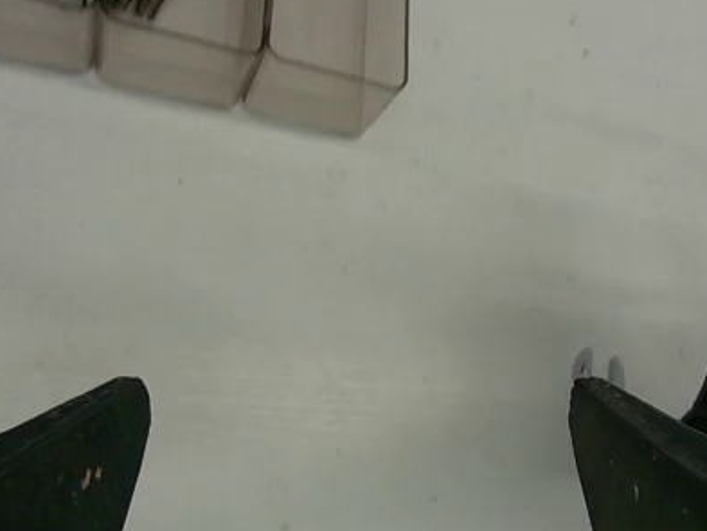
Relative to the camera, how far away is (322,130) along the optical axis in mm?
423

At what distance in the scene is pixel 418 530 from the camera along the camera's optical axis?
371mm

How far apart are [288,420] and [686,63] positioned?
1.438ft

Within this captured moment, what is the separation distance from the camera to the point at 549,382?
0.428 meters

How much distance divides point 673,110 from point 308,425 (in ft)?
1.261

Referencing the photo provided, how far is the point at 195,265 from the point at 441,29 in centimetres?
23.9

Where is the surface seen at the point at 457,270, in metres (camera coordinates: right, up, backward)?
(0.064, -0.004, -0.429)

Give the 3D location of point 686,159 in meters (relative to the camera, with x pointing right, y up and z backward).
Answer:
(0.255, 0.081, -0.532)

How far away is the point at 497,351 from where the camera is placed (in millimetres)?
421

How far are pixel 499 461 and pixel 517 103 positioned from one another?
0.242 meters

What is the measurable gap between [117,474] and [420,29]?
40.4 cm

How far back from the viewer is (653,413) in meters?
0.114

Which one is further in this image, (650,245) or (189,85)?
(650,245)

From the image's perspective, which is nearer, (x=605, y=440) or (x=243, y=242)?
(x=605, y=440)

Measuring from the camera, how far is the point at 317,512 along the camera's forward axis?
1.168 ft

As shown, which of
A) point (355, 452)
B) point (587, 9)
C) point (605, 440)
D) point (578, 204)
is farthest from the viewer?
point (587, 9)

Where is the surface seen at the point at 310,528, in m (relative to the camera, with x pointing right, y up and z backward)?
(-0.022, -0.134, -0.352)

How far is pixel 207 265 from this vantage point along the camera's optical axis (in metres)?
0.374

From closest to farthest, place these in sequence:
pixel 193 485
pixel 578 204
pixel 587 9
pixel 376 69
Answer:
1. pixel 193 485
2. pixel 376 69
3. pixel 578 204
4. pixel 587 9

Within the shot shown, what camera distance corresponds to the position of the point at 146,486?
0.332 m

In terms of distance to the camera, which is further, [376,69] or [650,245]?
[650,245]

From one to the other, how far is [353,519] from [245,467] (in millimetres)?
64

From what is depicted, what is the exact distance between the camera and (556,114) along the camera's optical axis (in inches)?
19.54
